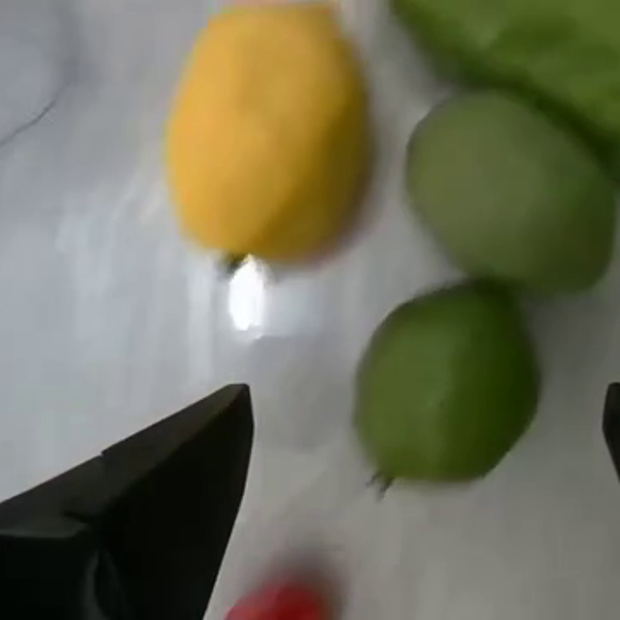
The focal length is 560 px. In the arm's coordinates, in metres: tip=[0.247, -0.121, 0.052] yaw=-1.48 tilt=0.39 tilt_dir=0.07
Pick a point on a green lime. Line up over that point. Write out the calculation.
Green lime: pixel (445, 379)
Going straight down, the gripper lands at: (416, 395)
Offset right in the image: about 0.006 m
Offset up in the image: about 0.003 m
Image right, in the arm's axes = (cos(yaw), sin(yaw)) = (cos(-1.48), sin(-1.48)) = (0.091, -0.996)
Image up, in the arm's axes = (-sin(yaw), cos(yaw)) = (0.996, 0.091)
Move = offset right * image right + offset up * image up = 0.006 * (0.091, -0.996) + 0.003 * (0.996, 0.091) = (0.004, -0.006) m
Goal = tip + move = (0.247, -0.121) + (0.004, -0.006) = (0.251, -0.127) m
Length of the move = sqrt(0.004^2 + (-0.006)^2) = 0.007 m
Already lined up (within 0.02 m)? 0.007 < 0.02, so yes
